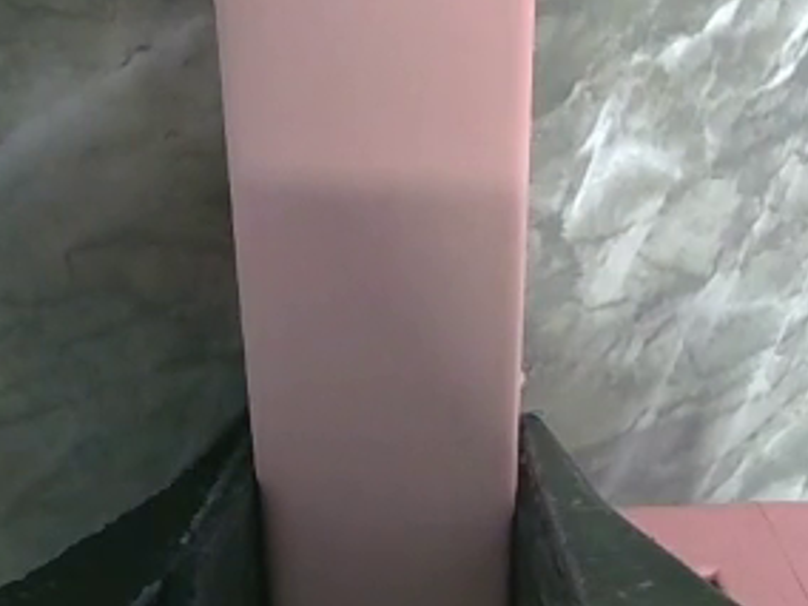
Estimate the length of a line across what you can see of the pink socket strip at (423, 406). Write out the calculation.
True size ~ 2.6 cm
Endpoints: (251, 406), (519, 406)
Size in pixels = 519 - 251 = 268 px
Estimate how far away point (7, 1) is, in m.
0.114
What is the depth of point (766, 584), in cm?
15.8
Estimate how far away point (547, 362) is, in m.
0.182
